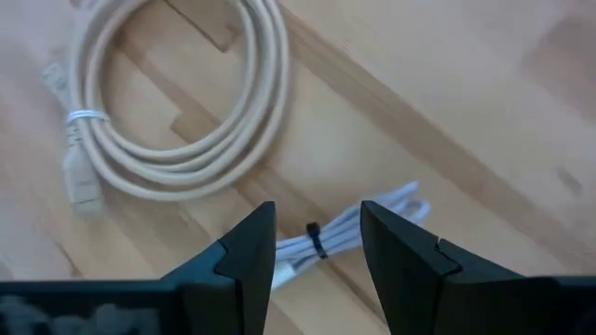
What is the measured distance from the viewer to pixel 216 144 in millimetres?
170

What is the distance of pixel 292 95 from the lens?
0.557ft

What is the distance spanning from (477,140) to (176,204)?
17.1 cm

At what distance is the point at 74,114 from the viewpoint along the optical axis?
176 millimetres

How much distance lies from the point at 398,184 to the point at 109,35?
7.63 inches

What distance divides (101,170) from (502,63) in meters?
0.223

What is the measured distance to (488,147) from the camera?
0.146 m

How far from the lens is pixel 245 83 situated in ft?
0.533

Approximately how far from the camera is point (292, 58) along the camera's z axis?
170 millimetres

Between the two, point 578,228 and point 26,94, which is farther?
point 26,94

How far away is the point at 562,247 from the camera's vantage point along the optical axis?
138 millimetres

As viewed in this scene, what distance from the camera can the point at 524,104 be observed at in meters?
0.142

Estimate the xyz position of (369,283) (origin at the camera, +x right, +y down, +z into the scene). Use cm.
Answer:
(3.8, 6.2, 15.9)

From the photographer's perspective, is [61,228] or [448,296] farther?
[61,228]

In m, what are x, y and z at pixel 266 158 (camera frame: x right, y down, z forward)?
(-0.017, -0.004, 0.173)

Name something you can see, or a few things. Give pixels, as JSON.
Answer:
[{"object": "small white bundled USB cable", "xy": [328, 239]}]

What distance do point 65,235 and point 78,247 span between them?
0.045 ft

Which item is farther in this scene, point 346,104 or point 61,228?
point 61,228
